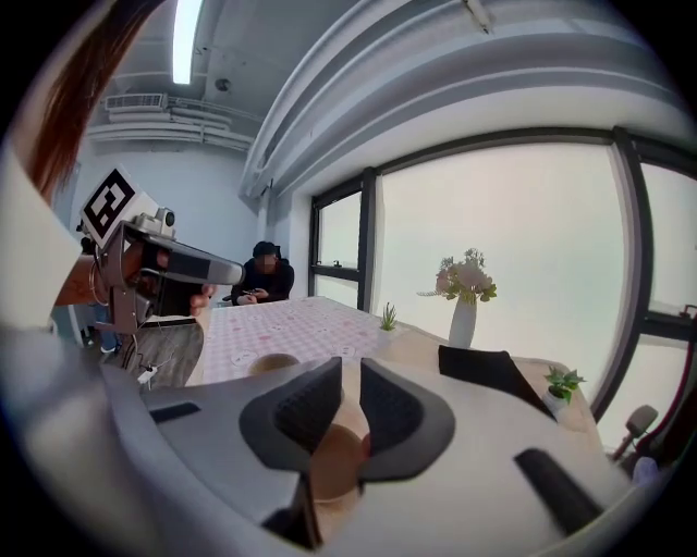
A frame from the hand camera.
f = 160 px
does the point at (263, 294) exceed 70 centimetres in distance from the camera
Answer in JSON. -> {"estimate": true}
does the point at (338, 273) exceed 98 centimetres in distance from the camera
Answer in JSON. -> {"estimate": true}
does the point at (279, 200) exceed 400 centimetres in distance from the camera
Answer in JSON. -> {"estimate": false}
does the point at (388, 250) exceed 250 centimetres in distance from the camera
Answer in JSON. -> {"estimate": false}
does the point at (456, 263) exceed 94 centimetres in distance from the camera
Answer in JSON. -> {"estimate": false}
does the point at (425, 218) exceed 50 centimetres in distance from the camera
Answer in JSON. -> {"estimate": true}
